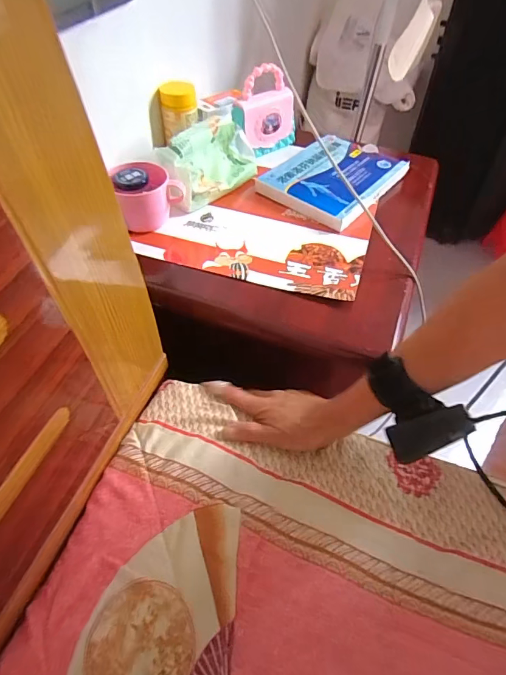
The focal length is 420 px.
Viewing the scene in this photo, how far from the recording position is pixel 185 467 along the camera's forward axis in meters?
0.410

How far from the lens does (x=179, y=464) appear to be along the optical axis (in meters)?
0.412

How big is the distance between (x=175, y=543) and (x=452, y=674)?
23.4 centimetres

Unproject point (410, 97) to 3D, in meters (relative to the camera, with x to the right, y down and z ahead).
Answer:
(0.466, -0.711, 1.241)

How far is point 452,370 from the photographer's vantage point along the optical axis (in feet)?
1.148

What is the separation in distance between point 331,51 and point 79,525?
53.59 inches

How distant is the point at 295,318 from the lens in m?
0.479

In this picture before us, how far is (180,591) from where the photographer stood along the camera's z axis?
34.2 cm

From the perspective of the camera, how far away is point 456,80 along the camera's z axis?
4.200 ft

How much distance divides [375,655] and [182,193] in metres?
0.517

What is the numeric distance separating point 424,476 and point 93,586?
0.314 metres

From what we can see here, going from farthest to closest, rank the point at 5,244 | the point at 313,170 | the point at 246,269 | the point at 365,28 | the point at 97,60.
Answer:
the point at 365,28 → the point at 97,60 → the point at 313,170 → the point at 246,269 → the point at 5,244

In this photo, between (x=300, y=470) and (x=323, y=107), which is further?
(x=323, y=107)

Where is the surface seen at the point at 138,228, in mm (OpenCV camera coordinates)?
(-149, -143, 548)

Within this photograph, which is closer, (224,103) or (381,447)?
(381,447)

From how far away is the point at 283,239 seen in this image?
1.841ft

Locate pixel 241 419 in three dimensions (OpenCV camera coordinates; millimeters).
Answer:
(-13, 88, 449)

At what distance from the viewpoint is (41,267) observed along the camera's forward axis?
27.6 centimetres

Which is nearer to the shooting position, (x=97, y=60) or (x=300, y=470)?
(x=300, y=470)

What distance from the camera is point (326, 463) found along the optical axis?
41.6 centimetres

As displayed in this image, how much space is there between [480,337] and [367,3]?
1567 mm

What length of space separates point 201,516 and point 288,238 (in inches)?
14.24

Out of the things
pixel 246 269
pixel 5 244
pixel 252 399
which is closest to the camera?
pixel 5 244
